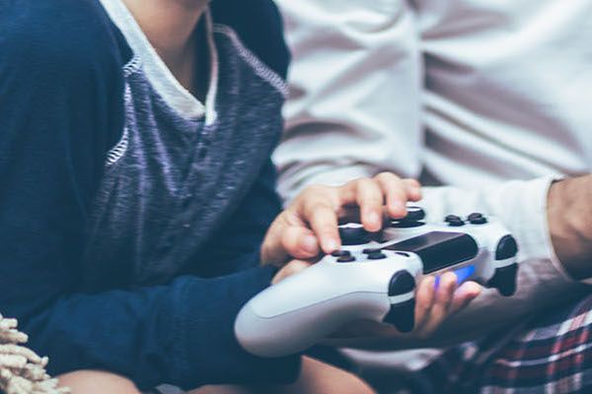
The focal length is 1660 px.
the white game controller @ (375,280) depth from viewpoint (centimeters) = 87
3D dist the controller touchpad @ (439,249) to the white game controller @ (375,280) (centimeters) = 5
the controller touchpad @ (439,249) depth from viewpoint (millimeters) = 908
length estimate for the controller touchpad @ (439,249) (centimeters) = 5
